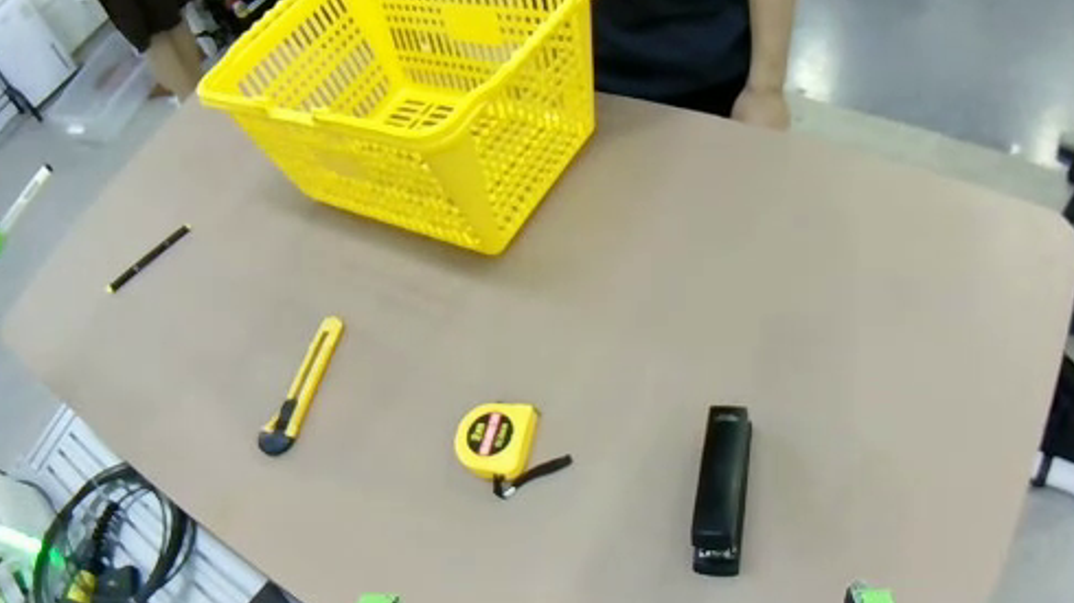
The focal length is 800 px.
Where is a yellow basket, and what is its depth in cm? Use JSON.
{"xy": [413, 84], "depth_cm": 89.2}
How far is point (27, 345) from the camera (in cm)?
83.5
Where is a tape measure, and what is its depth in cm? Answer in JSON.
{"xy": [496, 433], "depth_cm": 61.5}
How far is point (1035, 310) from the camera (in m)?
0.60
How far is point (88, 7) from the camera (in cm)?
329.4
